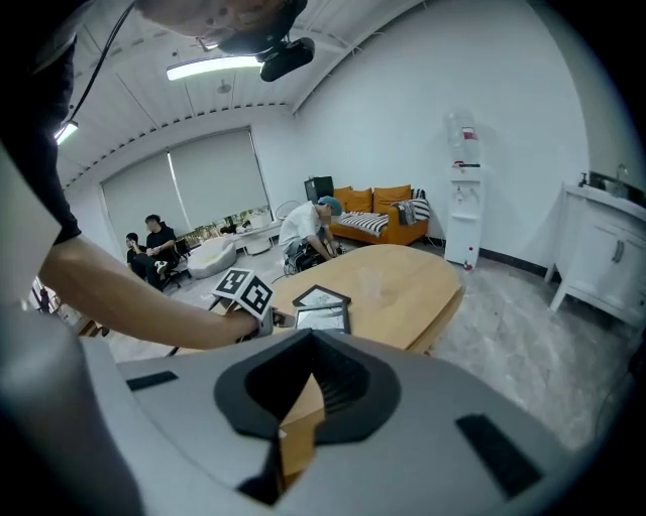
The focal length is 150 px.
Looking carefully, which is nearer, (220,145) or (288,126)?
(220,145)

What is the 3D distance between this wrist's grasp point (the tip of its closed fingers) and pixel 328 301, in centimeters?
34.7

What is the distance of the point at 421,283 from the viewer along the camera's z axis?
42.2 cm

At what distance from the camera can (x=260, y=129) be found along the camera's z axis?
7.594 ft

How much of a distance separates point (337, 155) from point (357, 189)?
2.240ft

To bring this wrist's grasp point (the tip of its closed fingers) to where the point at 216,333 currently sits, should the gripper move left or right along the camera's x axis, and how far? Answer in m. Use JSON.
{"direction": "left", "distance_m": 0.146}

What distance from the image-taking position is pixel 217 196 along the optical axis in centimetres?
247.0

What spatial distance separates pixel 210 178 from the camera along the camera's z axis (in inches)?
90.62

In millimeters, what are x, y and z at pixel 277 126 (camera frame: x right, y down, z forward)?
(-765, -2583, 2422)

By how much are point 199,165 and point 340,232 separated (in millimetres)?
2784

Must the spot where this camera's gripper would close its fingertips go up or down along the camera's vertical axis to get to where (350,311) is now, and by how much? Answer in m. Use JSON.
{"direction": "down", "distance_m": 0.098}

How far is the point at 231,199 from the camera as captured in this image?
8.611ft

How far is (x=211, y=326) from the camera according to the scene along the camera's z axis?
195 millimetres

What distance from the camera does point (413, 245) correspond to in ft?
5.204

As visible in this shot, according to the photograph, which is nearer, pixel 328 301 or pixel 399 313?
pixel 399 313

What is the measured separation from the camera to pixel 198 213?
237.5 cm

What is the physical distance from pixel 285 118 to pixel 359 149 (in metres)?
1.910

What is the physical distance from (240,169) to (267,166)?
534 millimetres

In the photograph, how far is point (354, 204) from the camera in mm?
2091

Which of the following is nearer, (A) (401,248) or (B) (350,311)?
(B) (350,311)

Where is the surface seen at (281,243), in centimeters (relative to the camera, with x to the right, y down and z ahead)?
(-34.4, -13.3, 148.3)

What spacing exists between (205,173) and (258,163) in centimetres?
103.0

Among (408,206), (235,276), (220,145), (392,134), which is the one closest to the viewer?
(235,276)

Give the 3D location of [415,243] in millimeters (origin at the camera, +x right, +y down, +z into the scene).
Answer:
(1187, -160, 1627)

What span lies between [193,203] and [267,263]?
1936 millimetres

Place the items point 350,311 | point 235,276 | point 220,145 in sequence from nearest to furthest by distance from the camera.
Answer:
point 235,276, point 350,311, point 220,145

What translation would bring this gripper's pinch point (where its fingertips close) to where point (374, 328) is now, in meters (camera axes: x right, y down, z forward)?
(0.148, 0.117, 0.223)
